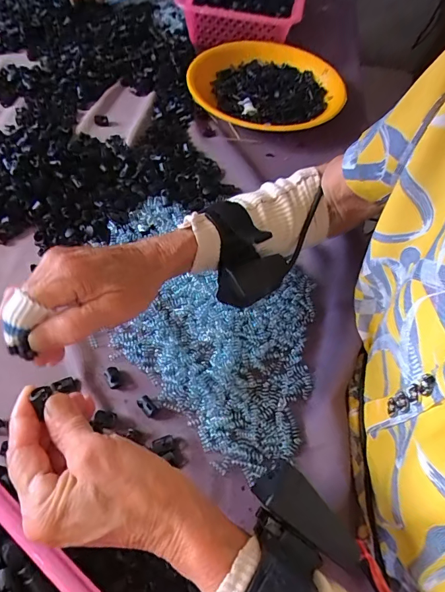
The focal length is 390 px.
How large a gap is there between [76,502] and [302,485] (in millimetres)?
133

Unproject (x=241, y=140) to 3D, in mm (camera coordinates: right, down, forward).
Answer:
(28, -231, 578)

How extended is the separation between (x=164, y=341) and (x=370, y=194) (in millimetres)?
236

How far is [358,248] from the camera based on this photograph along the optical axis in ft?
1.434

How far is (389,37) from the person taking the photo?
5.158 ft

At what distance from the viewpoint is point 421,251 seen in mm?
299

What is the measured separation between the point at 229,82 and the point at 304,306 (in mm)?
426

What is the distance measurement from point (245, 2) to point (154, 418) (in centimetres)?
74.4

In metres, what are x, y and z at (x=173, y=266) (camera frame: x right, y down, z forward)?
(-0.037, -0.023, 0.300)

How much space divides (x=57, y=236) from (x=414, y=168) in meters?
0.376

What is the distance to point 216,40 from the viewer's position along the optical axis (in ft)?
2.280

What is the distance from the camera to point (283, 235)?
361 millimetres

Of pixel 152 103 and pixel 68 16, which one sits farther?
pixel 68 16

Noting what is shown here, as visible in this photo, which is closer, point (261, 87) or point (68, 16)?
point (261, 87)

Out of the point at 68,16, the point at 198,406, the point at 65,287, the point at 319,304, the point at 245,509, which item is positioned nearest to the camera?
the point at 65,287

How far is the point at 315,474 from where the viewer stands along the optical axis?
331mm

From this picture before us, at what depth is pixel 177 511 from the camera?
20.6 centimetres

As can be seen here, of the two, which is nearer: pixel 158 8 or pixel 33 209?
pixel 33 209

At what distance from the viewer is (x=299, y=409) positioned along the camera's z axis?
0.369 meters

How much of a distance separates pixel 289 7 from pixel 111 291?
747 mm

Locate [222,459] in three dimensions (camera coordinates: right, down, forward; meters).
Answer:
(0.000, 0.145, 0.343)

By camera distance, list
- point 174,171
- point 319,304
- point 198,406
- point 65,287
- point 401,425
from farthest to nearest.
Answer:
point 174,171
point 319,304
point 198,406
point 401,425
point 65,287

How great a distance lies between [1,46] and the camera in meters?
0.685
